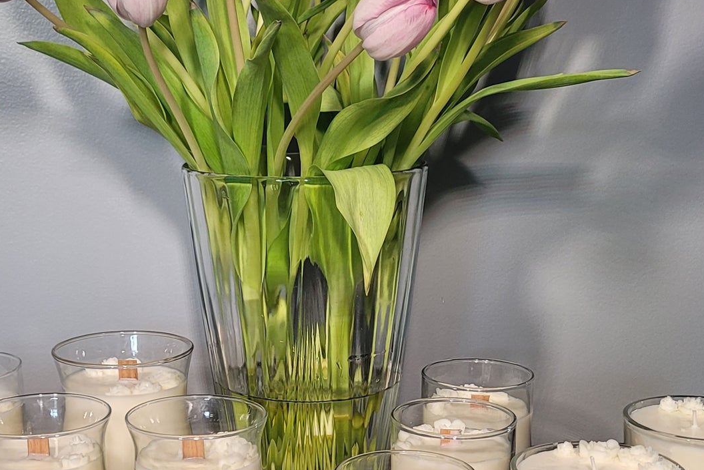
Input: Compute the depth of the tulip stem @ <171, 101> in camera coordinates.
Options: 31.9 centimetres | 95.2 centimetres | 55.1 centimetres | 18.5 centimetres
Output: 95.2 centimetres
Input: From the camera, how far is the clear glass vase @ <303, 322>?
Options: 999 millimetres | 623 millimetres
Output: 999 millimetres
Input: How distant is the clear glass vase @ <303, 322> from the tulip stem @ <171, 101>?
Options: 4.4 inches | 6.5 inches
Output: 6.5 inches
